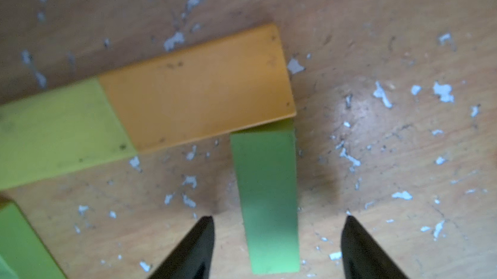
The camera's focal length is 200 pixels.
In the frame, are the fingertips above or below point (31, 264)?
Above
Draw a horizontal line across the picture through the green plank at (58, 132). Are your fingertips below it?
Yes
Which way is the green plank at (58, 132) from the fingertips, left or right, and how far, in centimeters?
Left by 7.9 cm
